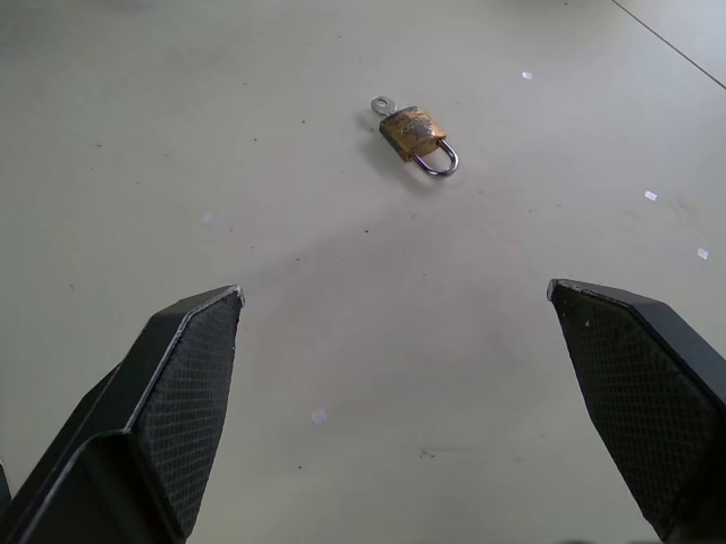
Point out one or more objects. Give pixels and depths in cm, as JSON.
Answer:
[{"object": "small silvery key", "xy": [383, 108], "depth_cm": 22.4}]

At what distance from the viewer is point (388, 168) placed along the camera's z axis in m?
0.208

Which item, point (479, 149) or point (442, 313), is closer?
point (442, 313)

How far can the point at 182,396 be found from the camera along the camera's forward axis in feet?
0.224

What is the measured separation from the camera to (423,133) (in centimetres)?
20.9

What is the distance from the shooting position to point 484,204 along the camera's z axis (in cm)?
19.7

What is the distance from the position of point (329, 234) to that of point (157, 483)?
0.136 metres

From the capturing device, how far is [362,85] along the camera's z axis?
0.764 ft

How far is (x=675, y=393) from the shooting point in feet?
0.207

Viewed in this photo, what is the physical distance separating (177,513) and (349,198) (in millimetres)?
151

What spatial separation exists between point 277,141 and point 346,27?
0.309 ft

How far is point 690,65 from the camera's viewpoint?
0.815 feet

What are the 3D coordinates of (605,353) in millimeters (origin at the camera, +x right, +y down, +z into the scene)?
(45, 15, 81)

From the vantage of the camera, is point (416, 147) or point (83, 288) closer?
point (83, 288)

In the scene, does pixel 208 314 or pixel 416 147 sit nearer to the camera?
pixel 208 314

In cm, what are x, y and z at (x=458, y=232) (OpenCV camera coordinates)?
(4.2, -1.6, 18.9)

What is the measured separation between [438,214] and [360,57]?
4.34 inches

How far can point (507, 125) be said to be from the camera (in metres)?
0.221
